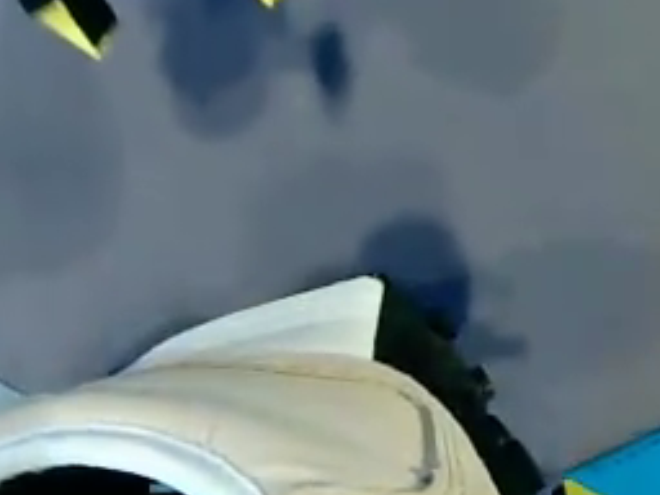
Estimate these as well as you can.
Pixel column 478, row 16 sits 345 millimetres from the camera.
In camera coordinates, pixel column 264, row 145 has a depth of 368 millimetres.
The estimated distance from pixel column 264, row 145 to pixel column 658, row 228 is 285 millimetres.
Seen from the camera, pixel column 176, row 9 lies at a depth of 372 millimetres.
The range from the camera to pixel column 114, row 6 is 379 millimetres.
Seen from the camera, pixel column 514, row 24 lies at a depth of 342 millimetres.
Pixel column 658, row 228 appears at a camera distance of 336 millimetres.
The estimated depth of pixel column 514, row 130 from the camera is 346 millimetres.
